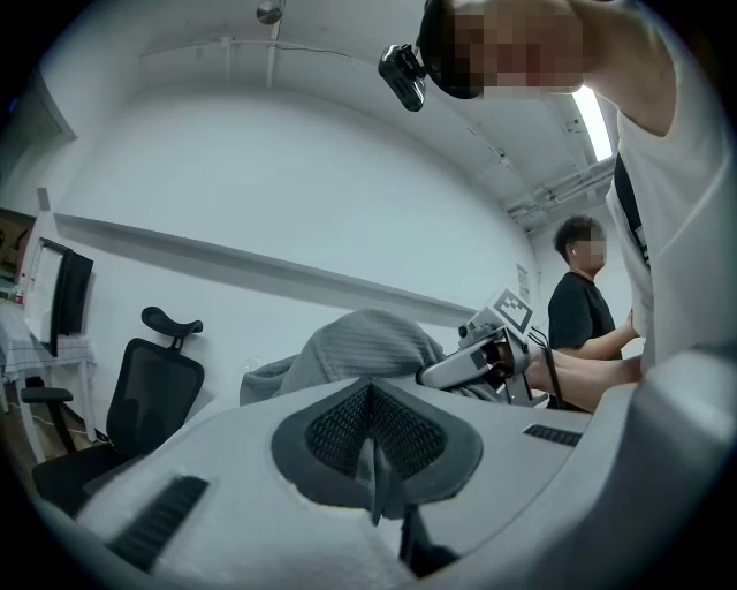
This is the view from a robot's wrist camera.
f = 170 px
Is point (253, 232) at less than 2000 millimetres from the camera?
Yep
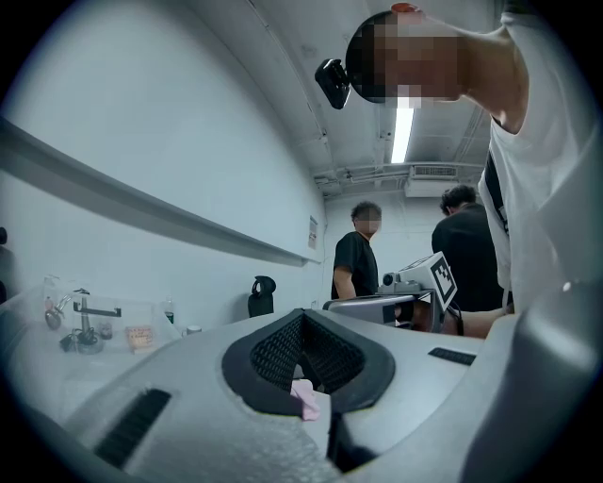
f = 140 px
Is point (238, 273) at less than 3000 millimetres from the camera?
Yep
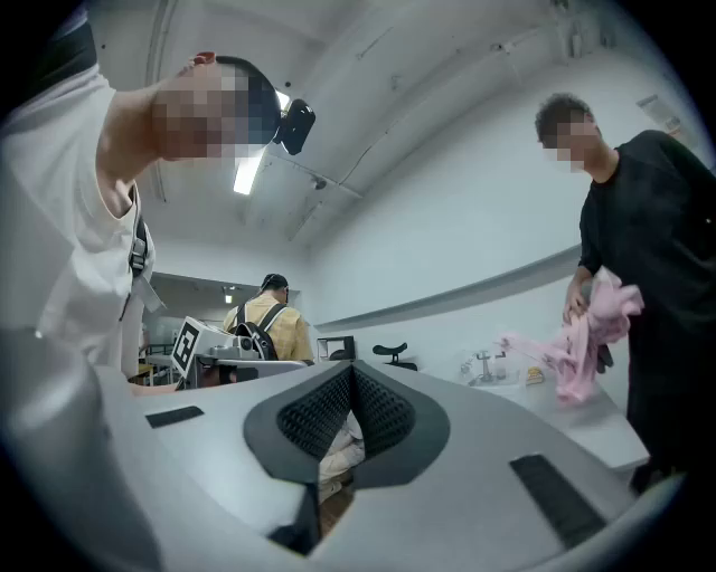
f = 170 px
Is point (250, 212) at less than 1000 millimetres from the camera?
Nope
